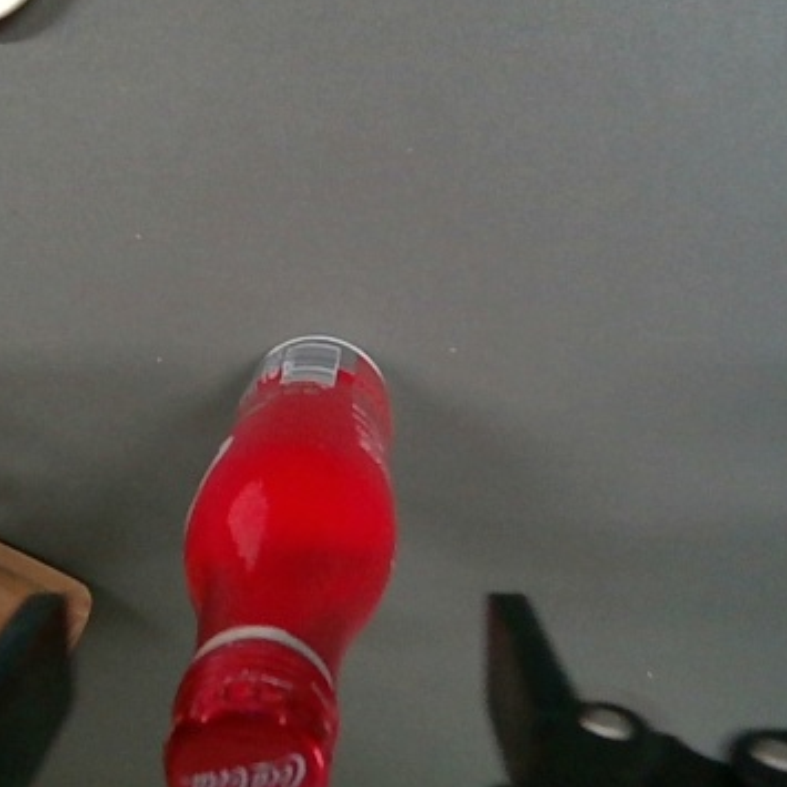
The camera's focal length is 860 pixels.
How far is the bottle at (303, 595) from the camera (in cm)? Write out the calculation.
Real size ≈ 4.2 cm
Edge pixels: (184, 561), (372, 615)
Size in pixels = √((372 − 184)² + (615 − 561)²) = 196 px
Depth = focal length × real size ÷ size in pixels = 860 × 4.2 ÷ 196 = 18.4 cm
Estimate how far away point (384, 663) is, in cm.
34.2
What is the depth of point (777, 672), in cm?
33.9
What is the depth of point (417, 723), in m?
0.348
